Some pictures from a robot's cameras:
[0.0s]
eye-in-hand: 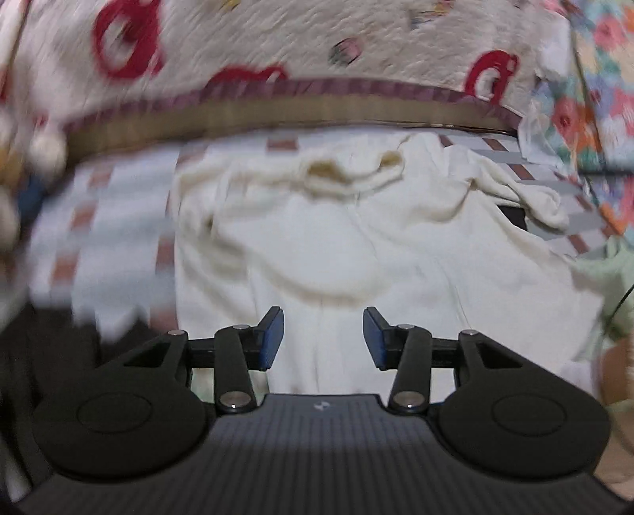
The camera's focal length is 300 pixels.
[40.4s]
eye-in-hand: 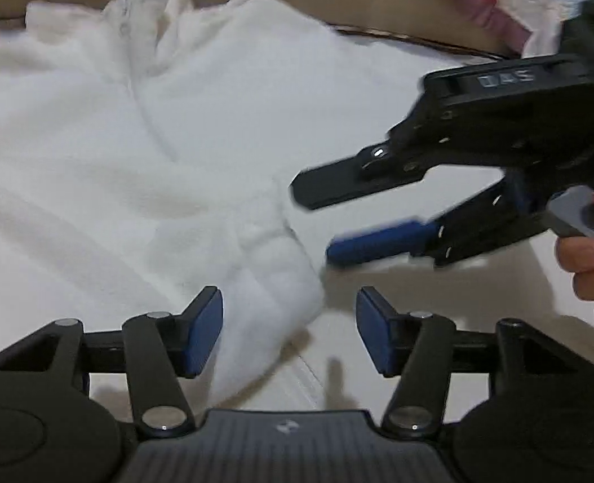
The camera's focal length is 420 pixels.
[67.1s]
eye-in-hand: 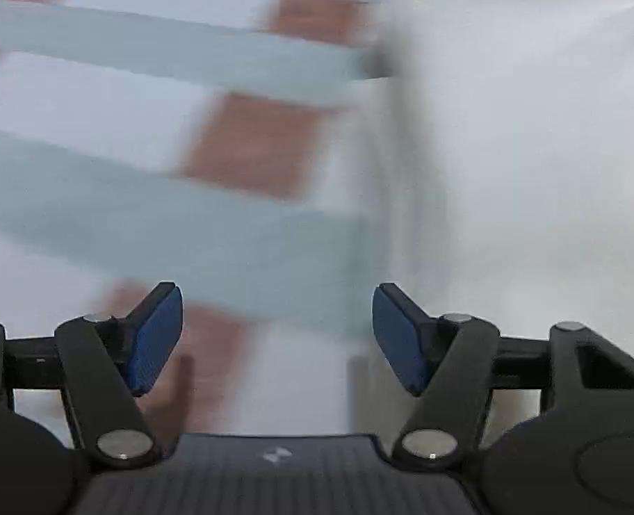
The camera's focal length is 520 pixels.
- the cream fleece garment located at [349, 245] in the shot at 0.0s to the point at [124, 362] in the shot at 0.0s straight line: 362 millimeters
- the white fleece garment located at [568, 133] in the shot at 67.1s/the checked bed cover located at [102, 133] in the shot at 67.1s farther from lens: the checked bed cover
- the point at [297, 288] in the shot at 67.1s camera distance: 233 millimeters
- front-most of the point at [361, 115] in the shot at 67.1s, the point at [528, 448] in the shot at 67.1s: the point at [528, 448] in the shot at 67.1s
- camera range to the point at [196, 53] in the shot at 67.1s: 314 millimeters
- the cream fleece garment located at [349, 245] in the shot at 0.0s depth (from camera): 416 millimeters
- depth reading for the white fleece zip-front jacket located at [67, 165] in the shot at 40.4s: 221 millimeters
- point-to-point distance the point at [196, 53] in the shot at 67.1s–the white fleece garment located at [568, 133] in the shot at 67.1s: 240 millimeters
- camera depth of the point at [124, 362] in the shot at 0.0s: 70 millimeters
